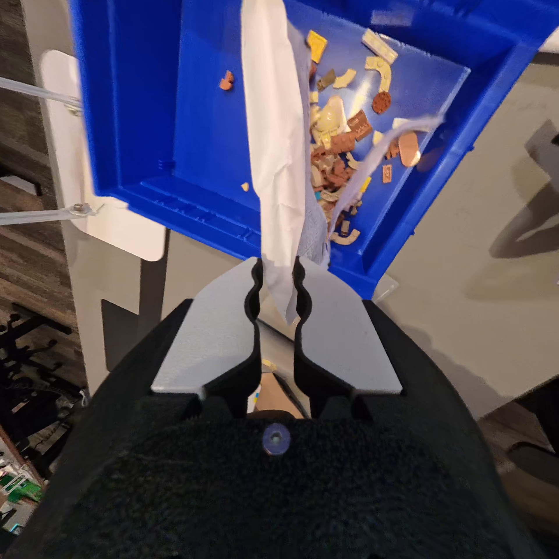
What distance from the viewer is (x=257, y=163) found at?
111 mm

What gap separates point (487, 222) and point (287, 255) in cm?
25.3

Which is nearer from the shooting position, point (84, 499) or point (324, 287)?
point (84, 499)

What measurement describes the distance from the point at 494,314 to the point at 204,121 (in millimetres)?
416

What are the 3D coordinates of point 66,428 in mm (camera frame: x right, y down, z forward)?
(-2853, 1991, 3142)

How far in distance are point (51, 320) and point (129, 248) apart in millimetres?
2474

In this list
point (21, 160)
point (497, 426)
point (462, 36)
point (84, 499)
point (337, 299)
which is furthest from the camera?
point (497, 426)

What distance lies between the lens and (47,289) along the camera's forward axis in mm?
1850

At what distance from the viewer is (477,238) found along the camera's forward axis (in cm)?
25.8

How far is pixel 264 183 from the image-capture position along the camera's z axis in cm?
11.1

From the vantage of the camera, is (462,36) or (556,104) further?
(556,104)

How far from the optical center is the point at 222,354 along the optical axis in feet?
0.23

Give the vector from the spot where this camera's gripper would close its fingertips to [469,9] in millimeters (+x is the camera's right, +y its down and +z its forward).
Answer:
(119, -156, 2)

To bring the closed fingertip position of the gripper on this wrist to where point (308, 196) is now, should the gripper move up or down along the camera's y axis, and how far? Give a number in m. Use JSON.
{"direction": "up", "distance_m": 0.038}

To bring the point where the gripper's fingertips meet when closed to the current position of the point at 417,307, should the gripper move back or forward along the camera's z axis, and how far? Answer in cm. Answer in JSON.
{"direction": "forward", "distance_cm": 17.0}

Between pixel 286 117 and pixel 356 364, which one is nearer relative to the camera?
pixel 356 364

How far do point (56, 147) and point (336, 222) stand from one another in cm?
39.0

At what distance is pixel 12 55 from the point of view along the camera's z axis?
3.414 ft

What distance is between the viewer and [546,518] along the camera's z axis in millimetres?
1735

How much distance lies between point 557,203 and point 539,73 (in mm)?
116

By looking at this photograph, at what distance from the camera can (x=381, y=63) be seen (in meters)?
0.20

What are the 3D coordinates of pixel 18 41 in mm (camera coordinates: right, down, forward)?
(-1121, -1022, 1006)

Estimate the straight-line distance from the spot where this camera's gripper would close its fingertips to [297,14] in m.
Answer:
0.23

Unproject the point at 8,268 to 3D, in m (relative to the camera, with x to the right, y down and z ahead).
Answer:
(-2.131, -0.083, 1.841)

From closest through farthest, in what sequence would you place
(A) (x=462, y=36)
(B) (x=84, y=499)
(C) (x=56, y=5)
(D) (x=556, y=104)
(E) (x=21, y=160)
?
(B) (x=84, y=499)
(A) (x=462, y=36)
(D) (x=556, y=104)
(C) (x=56, y=5)
(E) (x=21, y=160)

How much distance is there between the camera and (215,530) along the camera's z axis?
0.125ft

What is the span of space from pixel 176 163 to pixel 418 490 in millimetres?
345
